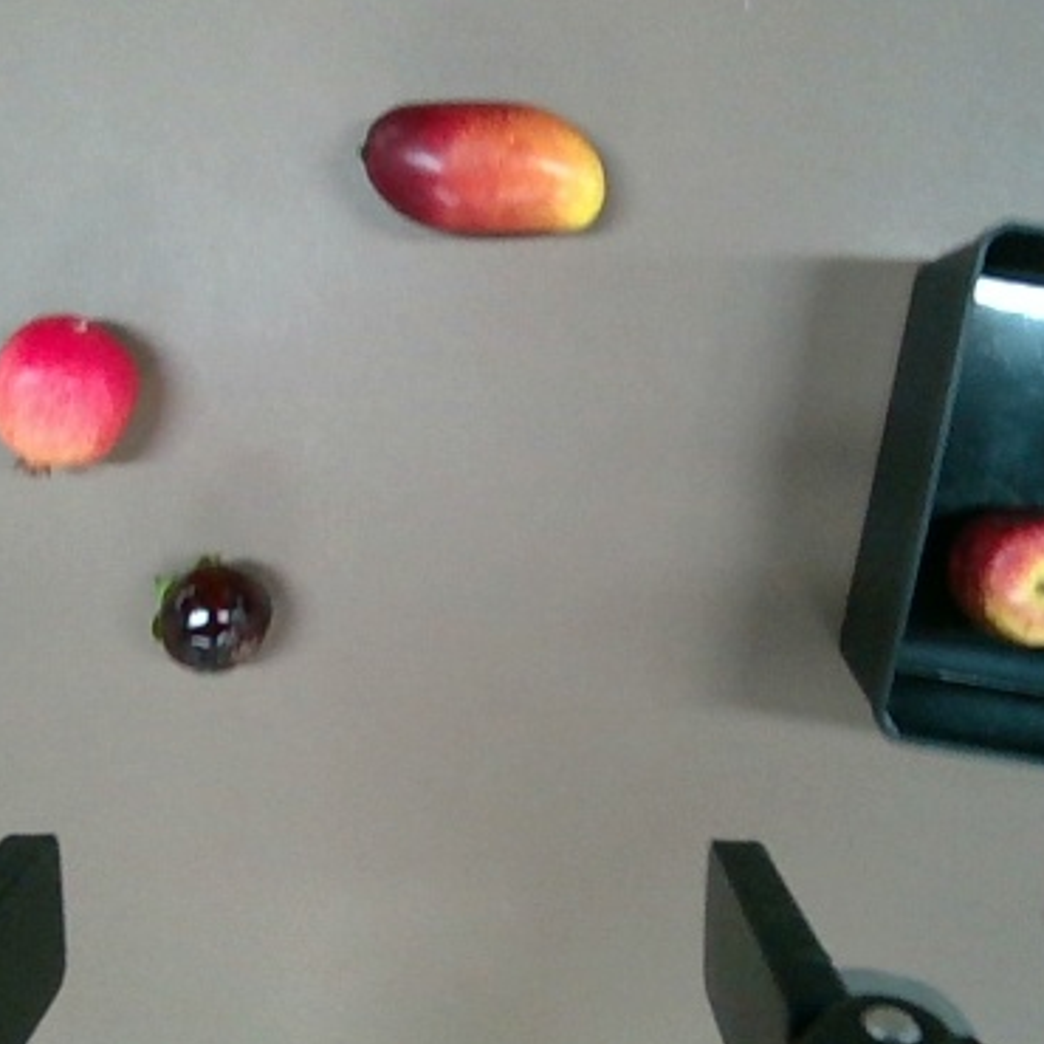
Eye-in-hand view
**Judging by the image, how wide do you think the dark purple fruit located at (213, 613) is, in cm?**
5.9 centimetres

